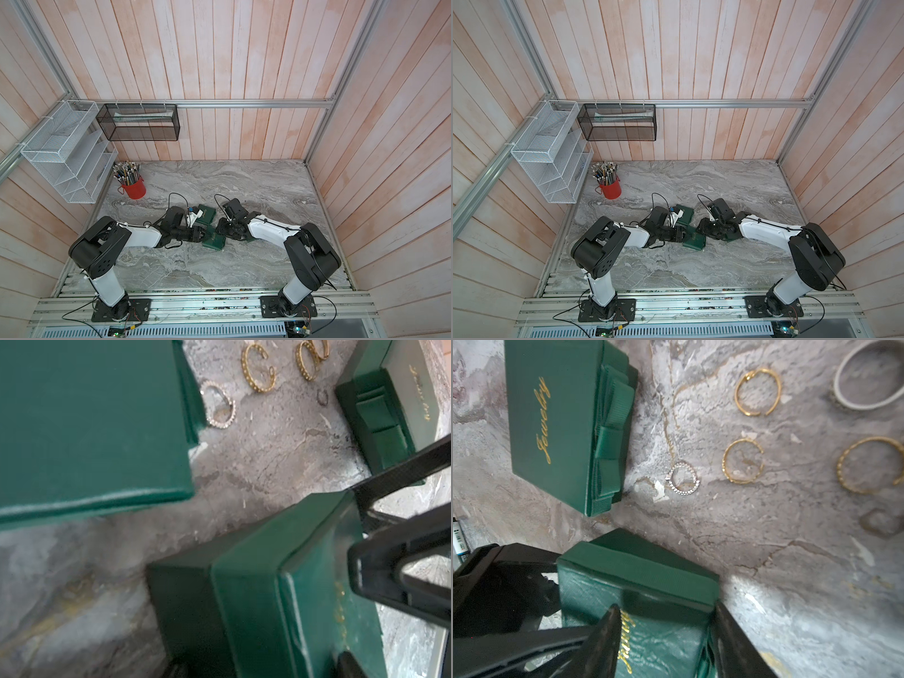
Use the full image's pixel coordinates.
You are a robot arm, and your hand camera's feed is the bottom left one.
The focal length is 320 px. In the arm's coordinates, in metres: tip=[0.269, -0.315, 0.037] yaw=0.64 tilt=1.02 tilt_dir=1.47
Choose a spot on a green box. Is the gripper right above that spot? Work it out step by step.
Green box: pixel (260, 584)
Where the gripper would land: (212, 654)
Error right in the picture ≈ -0.022 m (as if seen from straight overhead; perspective puts the point's pixel right of the landing spot)
Error up in the picture ≈ 0.025 m
Picture right, in the arm's axes = (cos(yaw), sin(yaw)) = (cos(0.64), sin(0.64)) = (0.802, 0.597)
Picture up, in the arm's axes = (-sin(yaw), cos(yaw)) = (-0.597, 0.802)
Move = error right × picture right + error up × picture up = -0.022 × (0.802, 0.597) + 0.025 × (-0.597, 0.802) = (-0.033, 0.007) m
Goal = tip + move = (0.269, -0.315) + (-0.033, 0.007) = (0.236, -0.308) m
Distance to move = √((-0.033)² + 0.007²) = 0.034 m
Lined up (within 0.02 m)? 0.034 ≥ 0.02, so no
